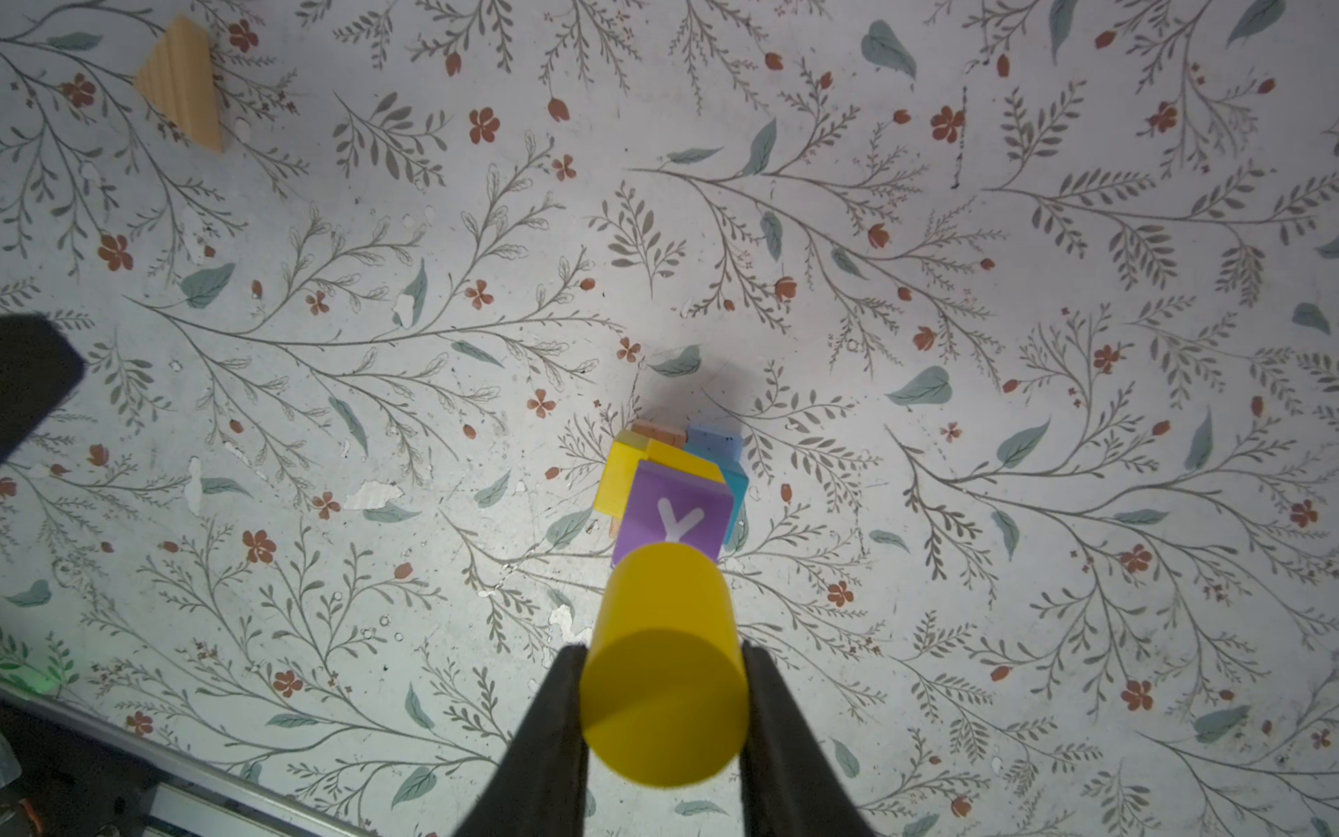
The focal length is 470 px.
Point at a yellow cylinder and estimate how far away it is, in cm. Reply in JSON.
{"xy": [662, 678], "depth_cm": 7.7}
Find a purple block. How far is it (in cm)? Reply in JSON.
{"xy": [681, 507], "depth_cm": 13.4}
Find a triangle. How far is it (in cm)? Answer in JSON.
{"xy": [174, 79], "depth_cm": 22.6}
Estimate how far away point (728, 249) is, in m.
0.244
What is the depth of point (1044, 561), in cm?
25.8
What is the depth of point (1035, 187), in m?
0.239
